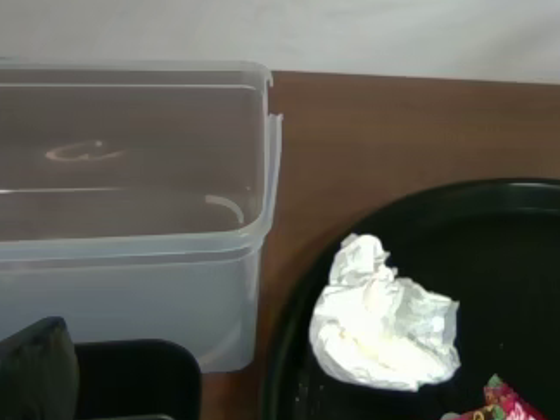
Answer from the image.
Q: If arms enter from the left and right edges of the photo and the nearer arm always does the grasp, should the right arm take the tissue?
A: Yes.
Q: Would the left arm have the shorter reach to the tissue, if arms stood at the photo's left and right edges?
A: No.
